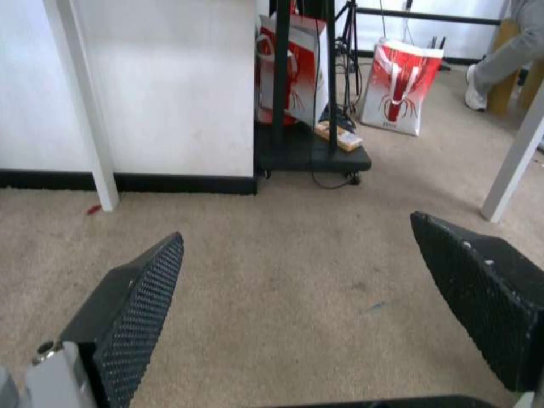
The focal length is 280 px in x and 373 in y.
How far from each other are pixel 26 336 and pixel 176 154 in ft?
1.56

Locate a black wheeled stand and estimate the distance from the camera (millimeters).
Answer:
(311, 155), 971 millimeters

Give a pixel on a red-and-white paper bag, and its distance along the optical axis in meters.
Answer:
[295,68], 0.954 meters

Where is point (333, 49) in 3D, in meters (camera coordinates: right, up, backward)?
(0.188, 0.380, -0.869)

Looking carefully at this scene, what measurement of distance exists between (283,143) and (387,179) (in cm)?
41.5

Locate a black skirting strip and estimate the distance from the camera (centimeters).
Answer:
[182, 183], 87.2 centimeters

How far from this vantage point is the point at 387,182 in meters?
1.04

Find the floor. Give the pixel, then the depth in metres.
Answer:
[284,271], 0.690 metres

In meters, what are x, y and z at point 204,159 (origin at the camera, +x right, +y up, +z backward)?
(-0.215, 0.115, -0.854)

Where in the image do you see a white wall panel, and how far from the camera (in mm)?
[175, 85], 754 mm

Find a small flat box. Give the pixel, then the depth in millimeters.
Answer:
[339, 136], 1038 millimeters

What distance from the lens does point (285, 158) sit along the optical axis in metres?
0.94

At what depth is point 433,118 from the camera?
1604 millimetres

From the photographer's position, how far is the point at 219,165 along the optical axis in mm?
868

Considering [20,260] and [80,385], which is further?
[20,260]

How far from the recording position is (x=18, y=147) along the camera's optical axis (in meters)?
0.79

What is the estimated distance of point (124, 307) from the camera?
0.254 feet

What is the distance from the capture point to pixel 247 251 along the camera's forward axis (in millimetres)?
730

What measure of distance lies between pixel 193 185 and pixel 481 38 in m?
3.21

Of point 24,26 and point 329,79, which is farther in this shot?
point 329,79

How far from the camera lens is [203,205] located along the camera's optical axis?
0.85 metres

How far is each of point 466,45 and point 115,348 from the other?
140.27 inches
